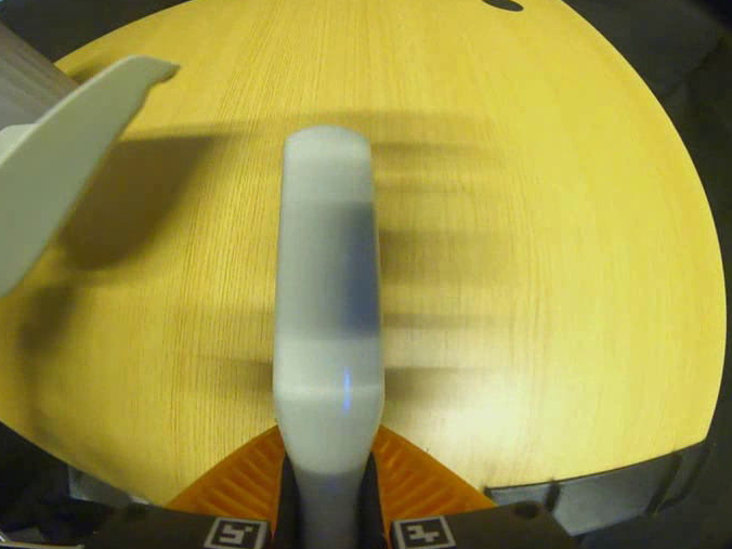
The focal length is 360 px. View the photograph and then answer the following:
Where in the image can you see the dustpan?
(15, 191)

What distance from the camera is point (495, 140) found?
0.20 metres

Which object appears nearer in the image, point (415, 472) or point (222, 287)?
point (415, 472)

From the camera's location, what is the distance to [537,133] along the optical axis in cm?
20.3

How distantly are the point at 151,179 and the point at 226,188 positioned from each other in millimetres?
65

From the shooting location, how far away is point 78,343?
0.591 feet

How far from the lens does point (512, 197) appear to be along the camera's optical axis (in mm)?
192

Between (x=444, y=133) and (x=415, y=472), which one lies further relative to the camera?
(x=444, y=133)

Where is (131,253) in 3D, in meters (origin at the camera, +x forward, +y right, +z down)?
(0.192, -0.154, -0.018)

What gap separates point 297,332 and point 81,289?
205 mm

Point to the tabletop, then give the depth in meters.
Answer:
(546,223), 0.191 meters

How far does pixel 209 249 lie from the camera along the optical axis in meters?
0.19

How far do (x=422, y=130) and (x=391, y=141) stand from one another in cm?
2.3

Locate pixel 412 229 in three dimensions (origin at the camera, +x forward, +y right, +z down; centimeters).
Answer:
(19.0, 2.6, -2.9)

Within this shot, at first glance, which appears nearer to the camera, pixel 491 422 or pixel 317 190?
pixel 317 190

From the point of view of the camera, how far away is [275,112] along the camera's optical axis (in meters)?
0.21

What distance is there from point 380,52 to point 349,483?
29.7 centimetres

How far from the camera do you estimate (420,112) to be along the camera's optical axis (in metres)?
0.20

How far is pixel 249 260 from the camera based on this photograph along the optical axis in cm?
19.1
